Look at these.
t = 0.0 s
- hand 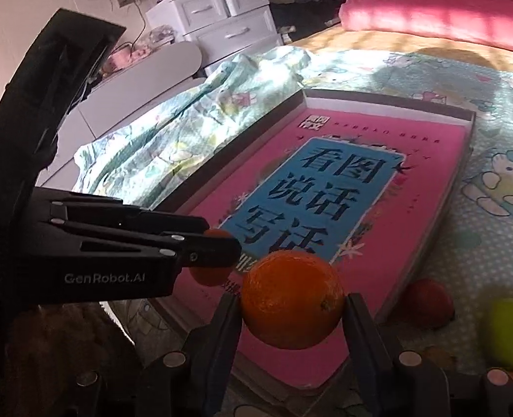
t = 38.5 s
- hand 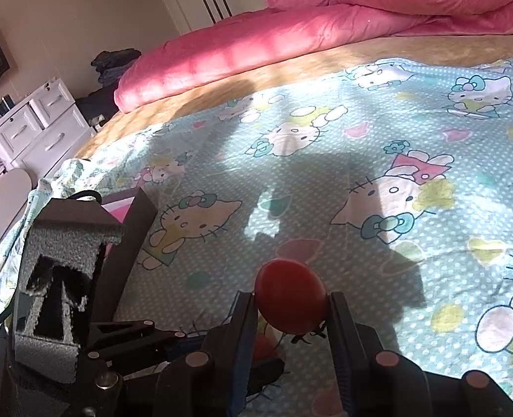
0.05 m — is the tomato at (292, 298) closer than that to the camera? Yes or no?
no
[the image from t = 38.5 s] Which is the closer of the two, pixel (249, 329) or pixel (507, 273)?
pixel (249, 329)
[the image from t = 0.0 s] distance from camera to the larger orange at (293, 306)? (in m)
0.098
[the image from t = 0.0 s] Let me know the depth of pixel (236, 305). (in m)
0.106
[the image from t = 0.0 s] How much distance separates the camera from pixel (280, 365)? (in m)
0.162
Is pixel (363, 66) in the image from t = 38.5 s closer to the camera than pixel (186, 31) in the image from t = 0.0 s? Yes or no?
yes
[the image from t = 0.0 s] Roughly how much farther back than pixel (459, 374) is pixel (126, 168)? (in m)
0.398
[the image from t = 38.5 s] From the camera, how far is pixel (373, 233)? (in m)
0.217
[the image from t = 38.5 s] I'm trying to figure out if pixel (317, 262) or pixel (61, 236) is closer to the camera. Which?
pixel (61, 236)
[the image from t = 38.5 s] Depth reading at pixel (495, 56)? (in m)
0.359
